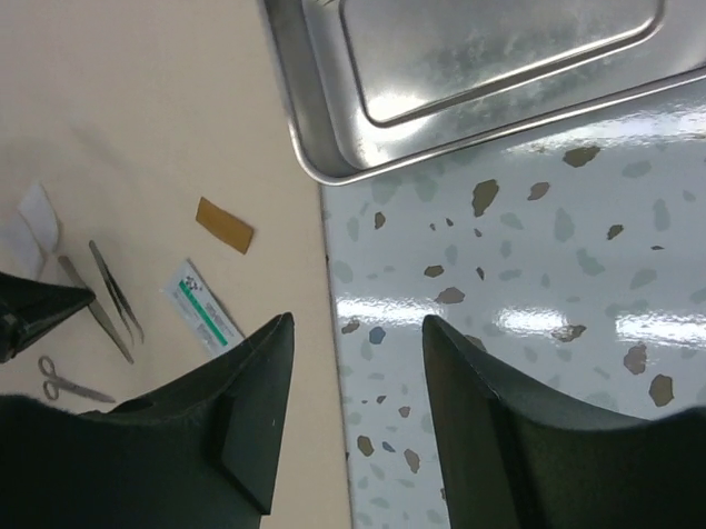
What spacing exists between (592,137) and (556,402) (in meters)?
0.218

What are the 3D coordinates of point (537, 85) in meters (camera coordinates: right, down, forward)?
(0.106, -0.103, 0.249)

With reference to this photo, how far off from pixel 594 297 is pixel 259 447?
0.231m

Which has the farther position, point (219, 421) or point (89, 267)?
point (89, 267)

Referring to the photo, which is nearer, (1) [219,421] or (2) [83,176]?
(1) [219,421]

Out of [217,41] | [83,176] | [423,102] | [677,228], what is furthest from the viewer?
[83,176]

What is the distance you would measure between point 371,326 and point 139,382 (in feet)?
0.940

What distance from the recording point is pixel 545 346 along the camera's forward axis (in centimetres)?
27.6

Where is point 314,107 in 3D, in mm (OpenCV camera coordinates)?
(-26, -107, 299)

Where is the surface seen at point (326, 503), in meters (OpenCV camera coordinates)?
(-0.024, 0.212, 0.381)

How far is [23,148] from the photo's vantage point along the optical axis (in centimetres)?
46.4

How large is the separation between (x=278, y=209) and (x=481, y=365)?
26.5 cm

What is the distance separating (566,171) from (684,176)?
0.058 metres

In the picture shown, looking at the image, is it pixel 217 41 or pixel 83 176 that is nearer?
pixel 217 41

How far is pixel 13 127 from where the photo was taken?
46.3cm

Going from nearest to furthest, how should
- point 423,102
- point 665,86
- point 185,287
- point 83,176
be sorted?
point 665,86
point 423,102
point 185,287
point 83,176

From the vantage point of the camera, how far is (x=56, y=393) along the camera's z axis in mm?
542

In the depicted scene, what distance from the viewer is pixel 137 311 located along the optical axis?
0.439 meters

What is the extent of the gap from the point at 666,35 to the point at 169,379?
47.0cm

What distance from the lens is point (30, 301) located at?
40.9cm

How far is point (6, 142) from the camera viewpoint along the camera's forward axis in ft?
1.558

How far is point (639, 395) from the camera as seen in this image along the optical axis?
25.7cm

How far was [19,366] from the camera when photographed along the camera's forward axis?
0.567m
